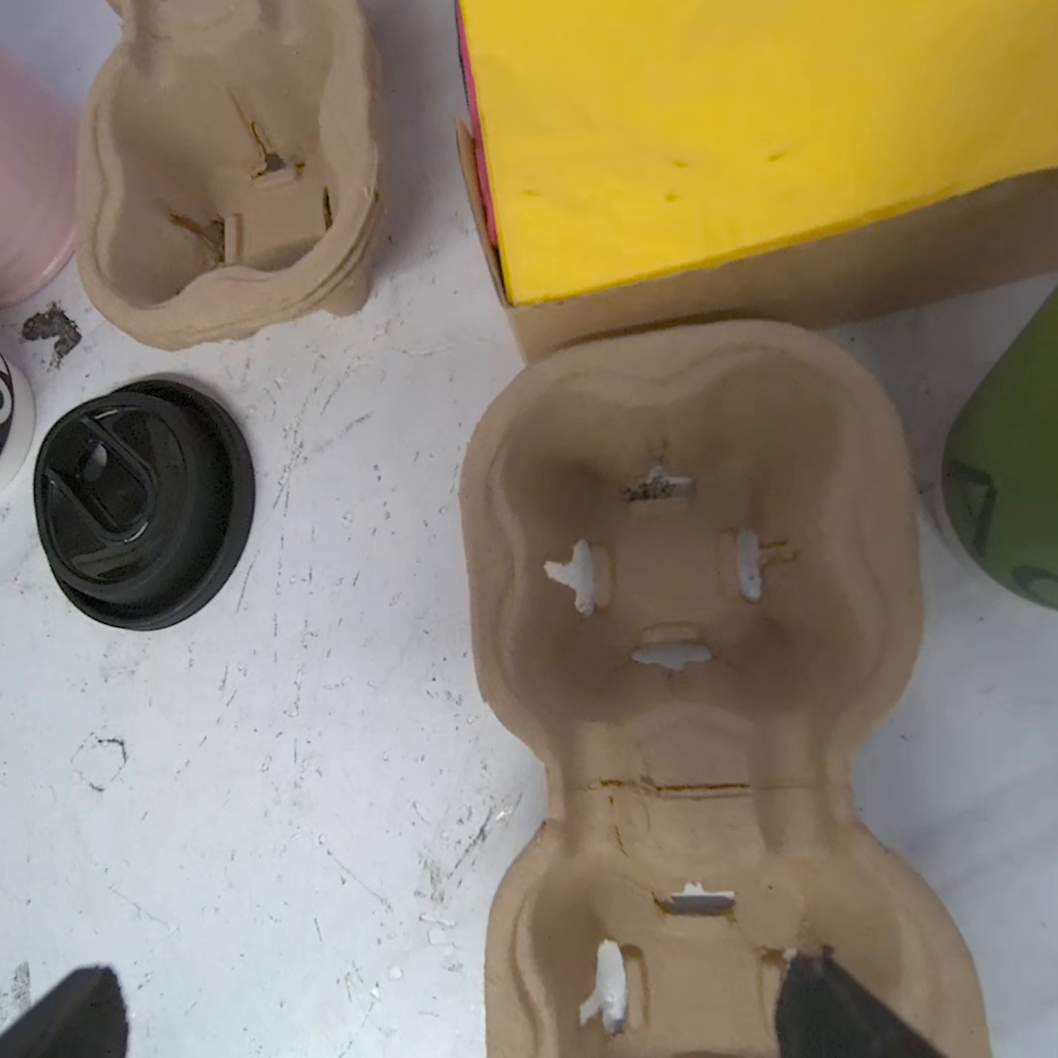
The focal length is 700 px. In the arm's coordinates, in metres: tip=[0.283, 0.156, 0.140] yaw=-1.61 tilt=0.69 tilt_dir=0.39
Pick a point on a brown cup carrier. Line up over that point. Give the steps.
Brown cup carrier: pixel (231, 123)
Where the gripper would land: (546, 867)
Offset right in the image ≈ -0.105 m
Offset up in the image ≈ 0.226 m
Image right, in the arm's axes = (cos(yaw), sin(yaw)) = (cos(-1.61), sin(-1.61)) = (-0.039, -0.999)
Image up, in the arm's axes = (-sin(yaw), cos(yaw)) = (0.999, -0.039)
Move = offset right · image right + offset up · image up = -0.105 · (-0.039, -0.999) + 0.226 · (0.999, -0.039) = (0.230, 0.096) m
New position = tip + move = (0.283, 0.156) + (0.230, 0.096) = (0.513, 0.252) m
Length of the move = √(0.230² + 0.096²) = 0.249 m
Lined up already (within 0.02 m)? 0.249 ≥ 0.02, so no
